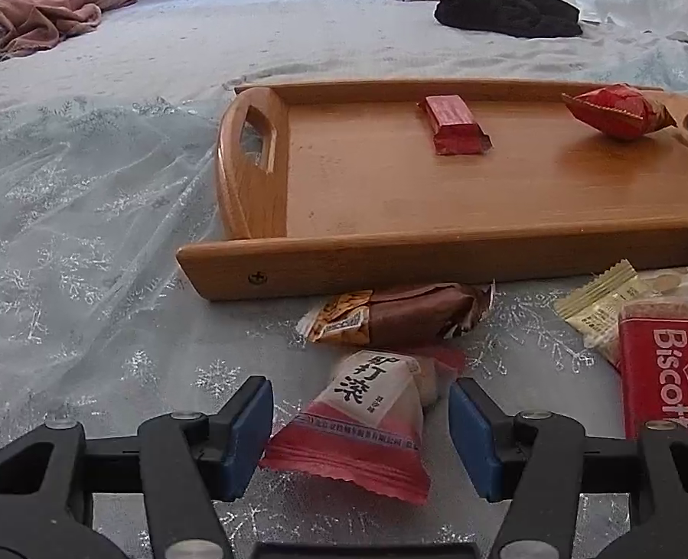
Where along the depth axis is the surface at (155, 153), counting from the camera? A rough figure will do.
13 in

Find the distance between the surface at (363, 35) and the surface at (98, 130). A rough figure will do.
19 in

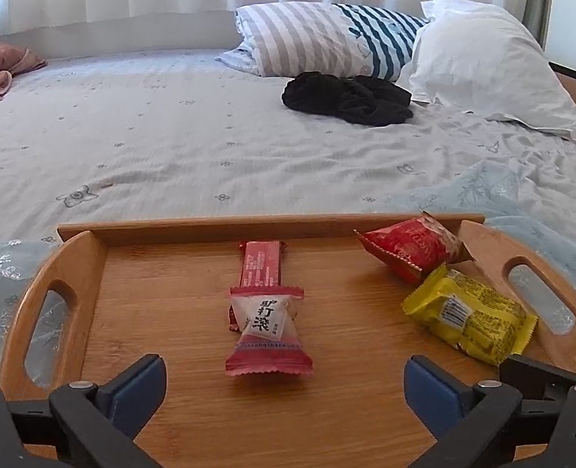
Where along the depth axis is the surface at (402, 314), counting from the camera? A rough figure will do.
11 in

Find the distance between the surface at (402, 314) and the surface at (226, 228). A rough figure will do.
6 in

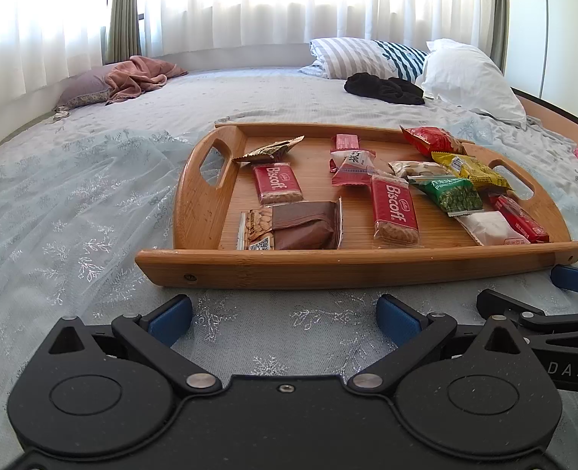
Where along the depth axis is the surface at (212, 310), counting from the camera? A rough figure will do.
6 in

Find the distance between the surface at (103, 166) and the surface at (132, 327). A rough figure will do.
11 in

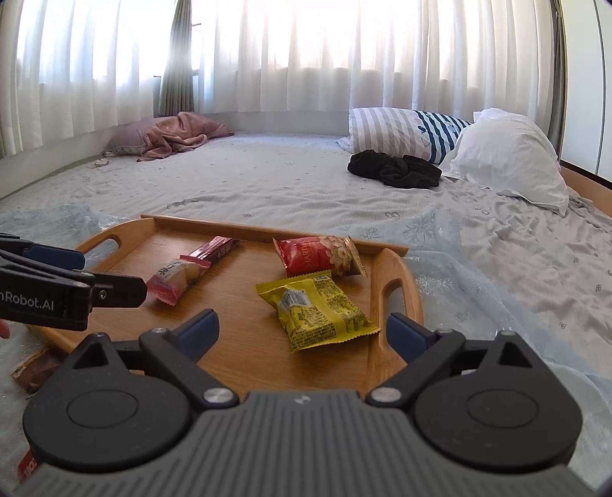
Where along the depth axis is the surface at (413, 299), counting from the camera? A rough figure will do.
9 in

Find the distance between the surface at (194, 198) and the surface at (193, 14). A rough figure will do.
64 in

